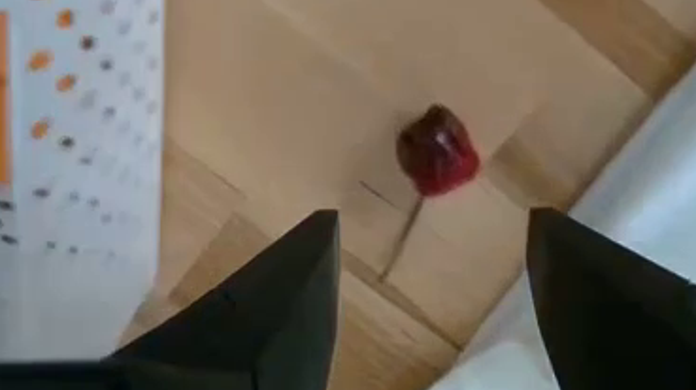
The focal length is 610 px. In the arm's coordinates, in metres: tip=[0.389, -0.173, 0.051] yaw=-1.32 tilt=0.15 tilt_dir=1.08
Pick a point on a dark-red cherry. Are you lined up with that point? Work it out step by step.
Dark-red cherry: pixel (436, 153)
Spot straight below the gripper: (445, 166)
Offset right in the image ~ -0.002 m
Offset up in the image ~ 0.003 m
Image right, in the arm's axes = (cos(yaw), sin(yaw)) = (cos(-1.32), sin(-1.32)) = (0.248, -0.969)
Image up, in the arm's axes = (-sin(yaw), cos(yaw)) = (0.969, 0.248)
Move = offset right * image right + offset up * image up = -0.002 * (0.248, -0.969) + 0.003 * (0.969, 0.248) = (0.002, 0.003) m
Goal = tip + move = (0.389, -0.173) + (0.002, 0.003) = (0.391, -0.170) m
Distance to move = sqrt(0.002**2 + 0.003**2) = 0.004 m
Lined up (within 0.02 m)? 0.004 < 0.02, so yes
